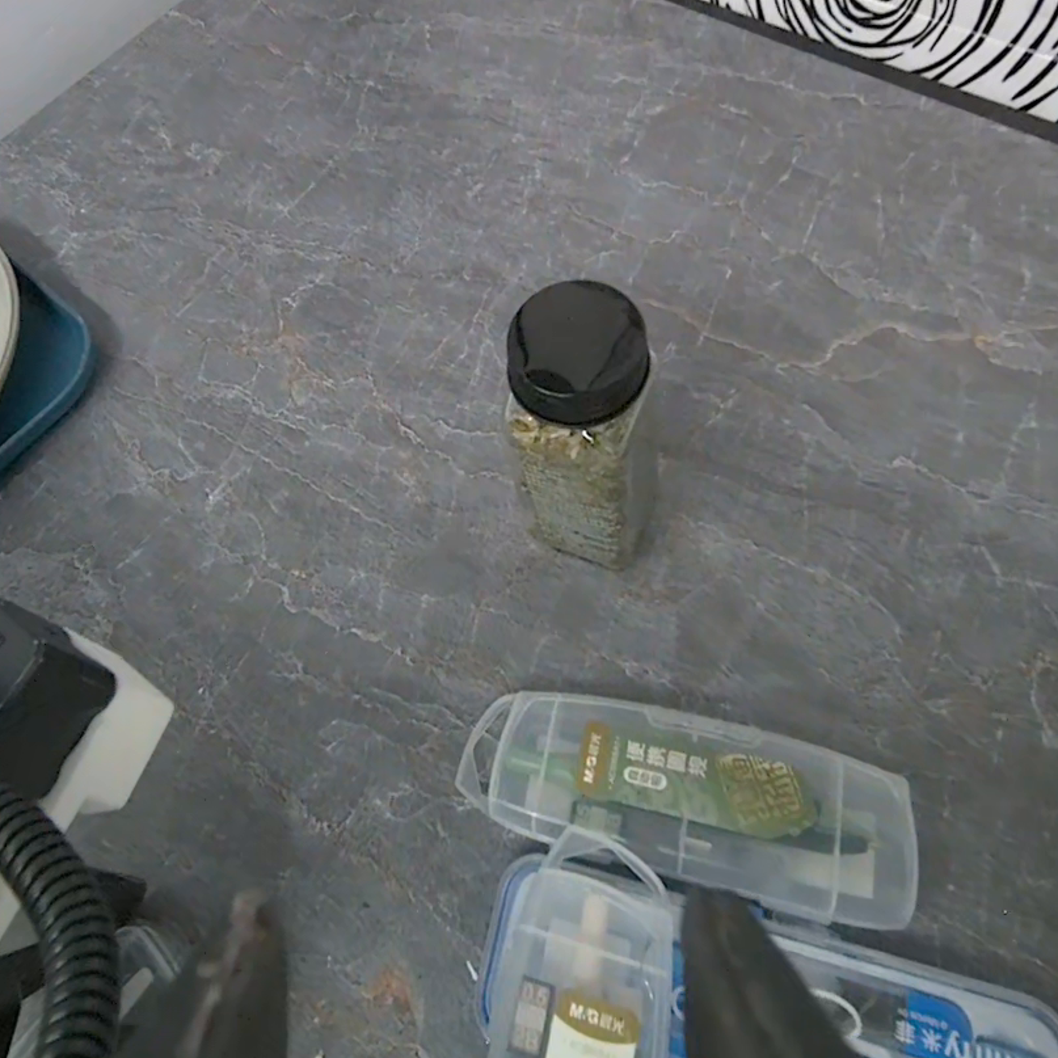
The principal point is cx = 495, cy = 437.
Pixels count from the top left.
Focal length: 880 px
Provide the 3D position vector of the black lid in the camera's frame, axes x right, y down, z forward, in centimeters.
(2.7, -2.8, 25.9)
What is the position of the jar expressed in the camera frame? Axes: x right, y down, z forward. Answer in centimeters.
(2.6, -0.6, 25.5)
